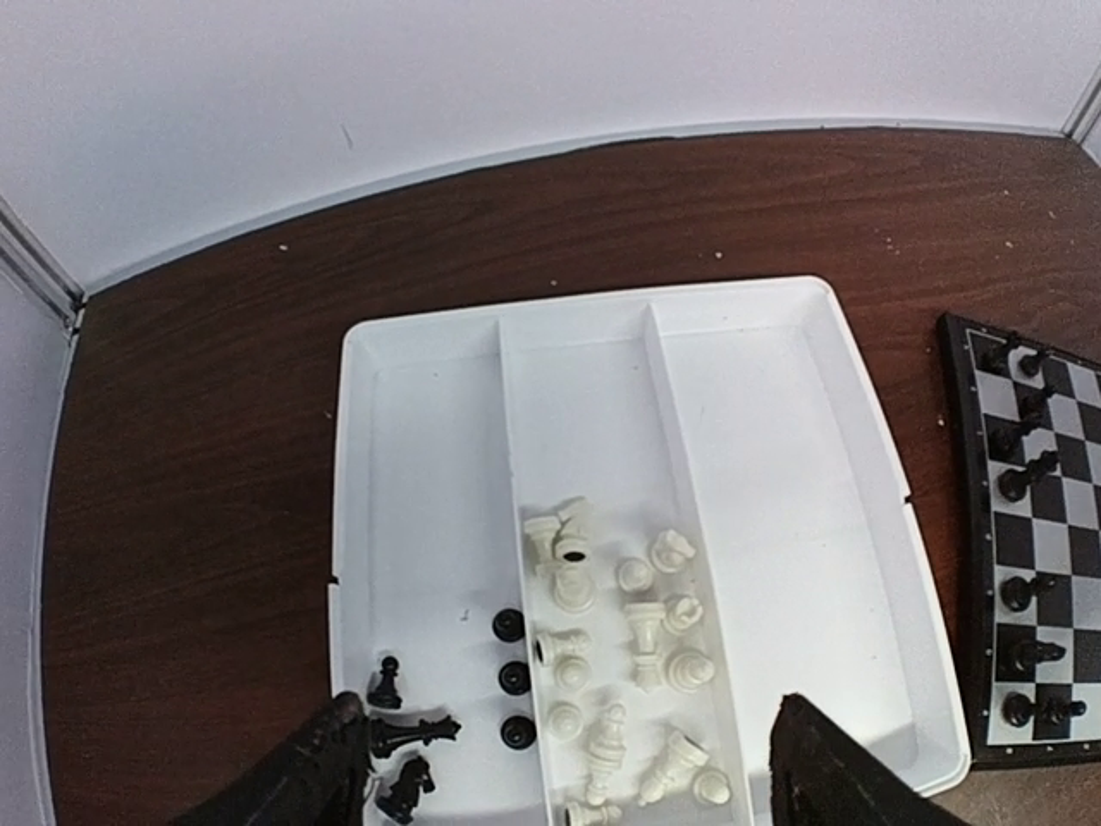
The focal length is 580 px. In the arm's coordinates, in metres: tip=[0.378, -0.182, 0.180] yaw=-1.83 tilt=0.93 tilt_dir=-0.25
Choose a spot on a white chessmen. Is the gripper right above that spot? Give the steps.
White chessmen: pixel (682, 756)
Spot straight below the gripper: (576, 725)
Offset right in the image ≈ 0.046 m
Offset up in the image ≈ -0.016 m
Image right, in the arm's axes = (cos(yaw), sin(yaw)) = (cos(-1.83), sin(-1.83)) = (-0.256, -0.967)
Image up, in the arm's axes = (-sin(yaw), cos(yaw)) = (0.967, -0.256)
Move = offset right × image right + offset up × image up = 0.046 × (-0.256, -0.967) + (-0.016) × (0.967, -0.256) = (-0.027, -0.040) m
Target = tip + move = (0.378, -0.182) + (-0.027, -0.040) = (0.351, -0.222) m
Distance to move = √((-0.027)² + (-0.040)²) = 0.048 m
Lined up (within 0.02 m)? 0.048 ≥ 0.02, so no
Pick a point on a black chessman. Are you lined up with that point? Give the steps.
Black chessman: pixel (1015, 482)
Spot straight below the gripper: (576, 725)
Offset right in the image ≈ 0.250 m
Offset up in the image ≈ 0.103 m
Image right, in the arm's axes = (cos(yaw), sin(yaw)) = (cos(-1.83), sin(-1.83)) = (-0.256, -0.967)
Image up, in the arm's axes = (-sin(yaw), cos(yaw)) = (0.967, -0.256)
Move = offset right × image right + offset up × image up = 0.250 × (-0.256, -0.967) + 0.103 × (0.967, -0.256) = (0.036, -0.268) m
Target = tip + move = (0.378, -0.182) + (0.036, -0.268) = (0.414, -0.450) m
Distance to move = √(0.036² + (-0.268)²) = 0.270 m
Lined up (within 0.02 m)? 0.270 ≥ 0.02, so no
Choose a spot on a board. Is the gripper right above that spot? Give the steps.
Board: pixel (1045, 534)
Spot straight below the gripper: (576, 725)
Offset right in the image ≈ 0.272 m
Offset up in the image ≈ 0.072 m
Image right, in the arm's axes = (cos(yaw), sin(yaw)) = (cos(-1.83), sin(-1.83)) = (-0.256, -0.967)
Image up, in the arm's axes = (-sin(yaw), cos(yaw)) = (0.967, -0.256)
Move = offset right × image right + offset up × image up = 0.272 × (-0.256, -0.967) + 0.072 × (0.967, -0.256) = (0.000, -0.281) m
Target = tip + move = (0.378, -0.182) + (0.000, -0.281) = (0.378, -0.463) m
Distance to move = √(0.000² + (-0.281)²) = 0.281 m
Lined up (within 0.02 m)? 0.281 ≥ 0.02, so no
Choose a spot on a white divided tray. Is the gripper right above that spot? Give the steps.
White divided tray: pixel (709, 412)
Spot straight below the gripper: (576, 725)
Offset right in the image ≈ 0.072 m
Offset up in the image ≈ 0.158 m
Image right, in the arm's axes = (cos(yaw), sin(yaw)) = (cos(-1.83), sin(-1.83)) = (-0.256, -0.967)
Image up, in the arm's axes = (-sin(yaw), cos(yaw)) = (0.967, -0.256)
Move = offset right × image right + offset up × image up = 0.072 × (-0.256, -0.967) + 0.158 × (0.967, -0.256) = (0.134, -0.110) m
Target = tip + move = (0.378, -0.182) + (0.134, -0.110) = (0.512, -0.292) m
Distance to move = √(0.134² + (-0.110)²) = 0.173 m
Lined up (within 0.02 m)? 0.173 ≥ 0.02, so no
